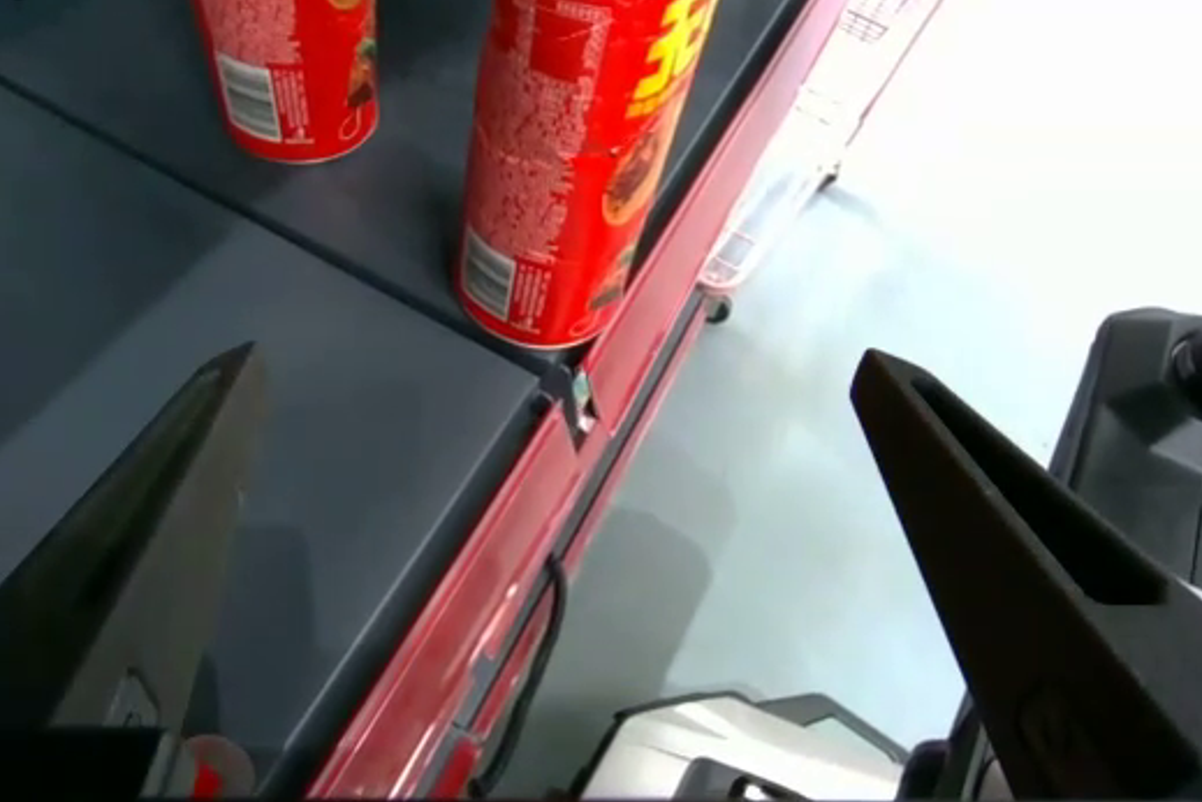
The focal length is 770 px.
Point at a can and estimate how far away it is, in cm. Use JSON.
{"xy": [589, 59], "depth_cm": 18.9}
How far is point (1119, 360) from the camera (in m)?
0.493
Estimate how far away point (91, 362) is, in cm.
26.6
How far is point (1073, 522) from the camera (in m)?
0.090
